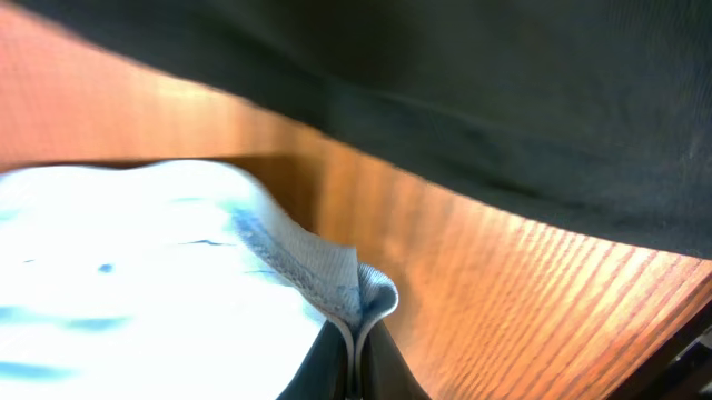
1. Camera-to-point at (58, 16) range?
Its depth is about 0.085 meters.
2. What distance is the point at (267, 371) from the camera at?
The point at (267, 371) sits about 0.156 meters away.
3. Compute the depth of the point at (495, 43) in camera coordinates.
The camera is 0.087 meters from the point at (495, 43).
